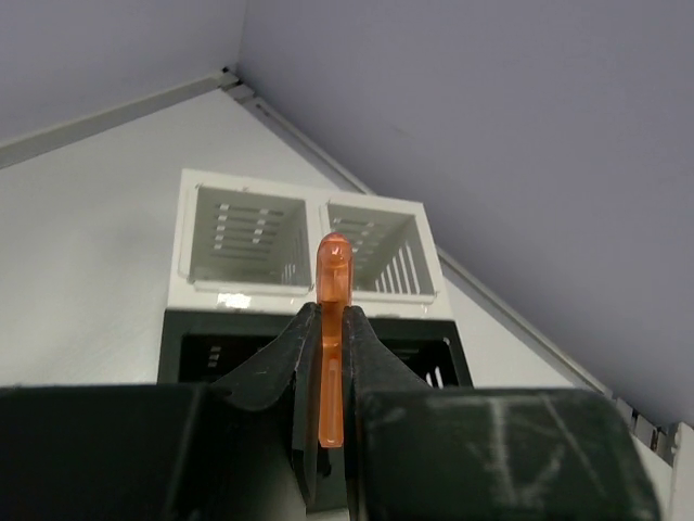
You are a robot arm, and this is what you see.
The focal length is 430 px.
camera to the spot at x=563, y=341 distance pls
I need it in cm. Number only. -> 52.2
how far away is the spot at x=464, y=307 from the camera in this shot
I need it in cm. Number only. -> 48.2
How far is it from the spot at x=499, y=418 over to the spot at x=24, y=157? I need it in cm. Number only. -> 49.6
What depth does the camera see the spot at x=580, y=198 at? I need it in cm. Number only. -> 42.6
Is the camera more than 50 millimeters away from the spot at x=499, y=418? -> No
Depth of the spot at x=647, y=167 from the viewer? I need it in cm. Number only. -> 37.8
